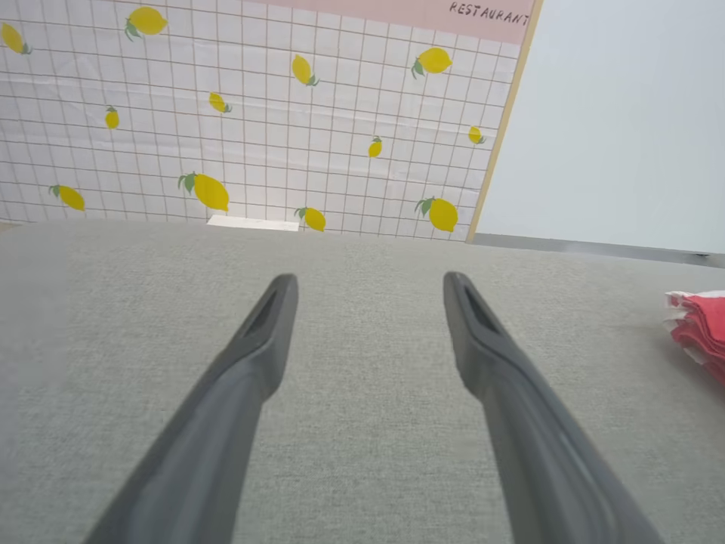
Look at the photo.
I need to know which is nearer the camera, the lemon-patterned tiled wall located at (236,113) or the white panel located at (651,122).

the lemon-patterned tiled wall

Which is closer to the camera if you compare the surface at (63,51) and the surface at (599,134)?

the surface at (63,51)

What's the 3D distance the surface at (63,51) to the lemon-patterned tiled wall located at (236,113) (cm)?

~35.5 centimeters

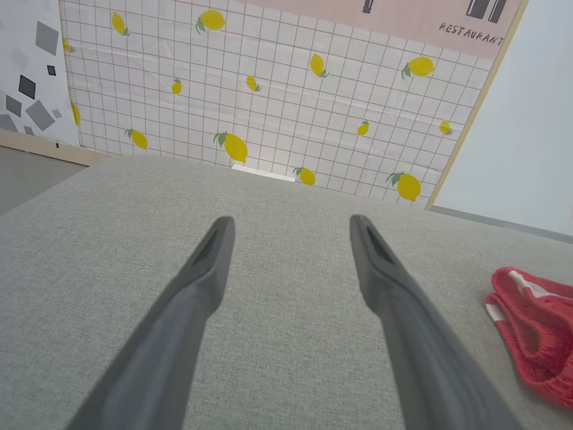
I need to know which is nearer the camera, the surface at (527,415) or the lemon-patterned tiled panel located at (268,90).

the surface at (527,415)

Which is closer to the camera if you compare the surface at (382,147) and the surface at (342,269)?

the surface at (342,269)

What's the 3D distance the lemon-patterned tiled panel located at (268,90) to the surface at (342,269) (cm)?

~70.4 centimeters

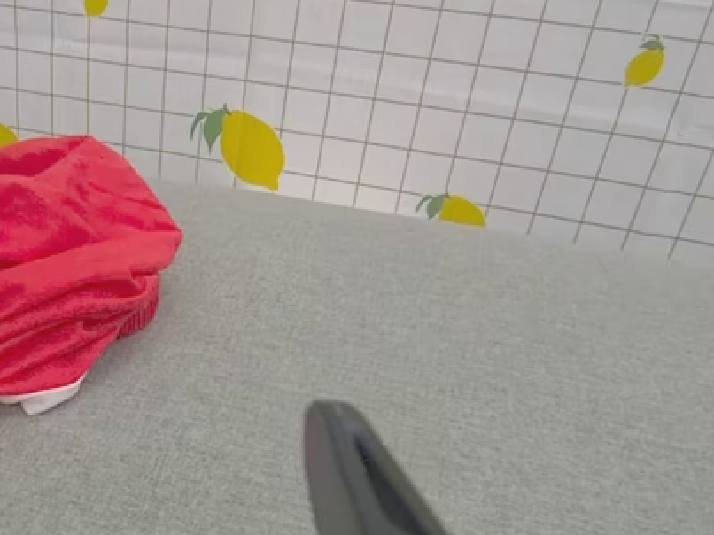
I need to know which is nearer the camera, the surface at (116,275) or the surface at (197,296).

the surface at (116,275)

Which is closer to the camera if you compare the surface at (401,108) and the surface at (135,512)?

the surface at (135,512)

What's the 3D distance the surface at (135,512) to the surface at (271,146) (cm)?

~81.1 centimeters

